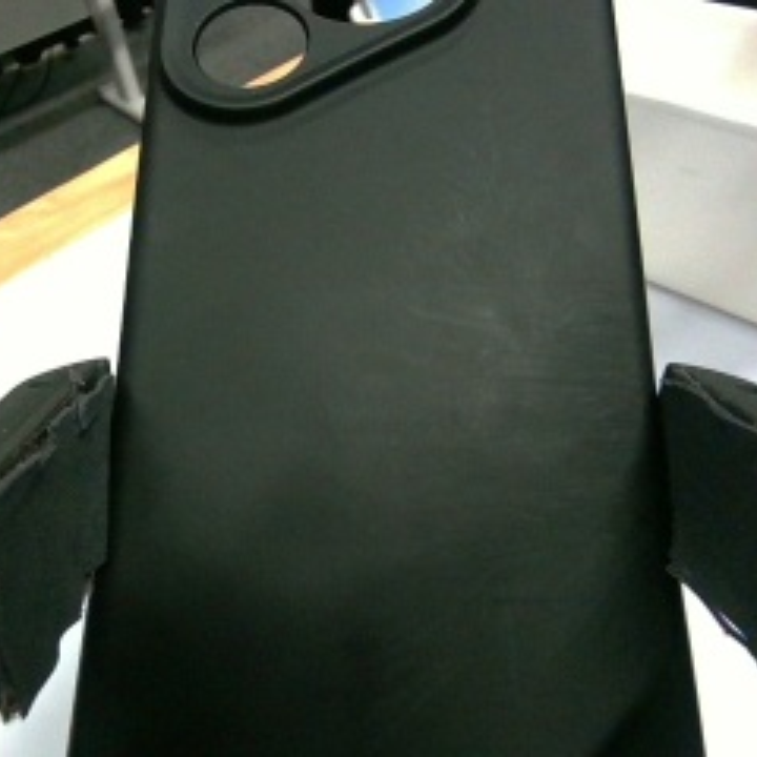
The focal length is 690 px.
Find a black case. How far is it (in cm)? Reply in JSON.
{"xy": [386, 588], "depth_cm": 8.1}
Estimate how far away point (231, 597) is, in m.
0.082
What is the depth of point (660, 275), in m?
0.325
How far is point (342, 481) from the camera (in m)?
0.085
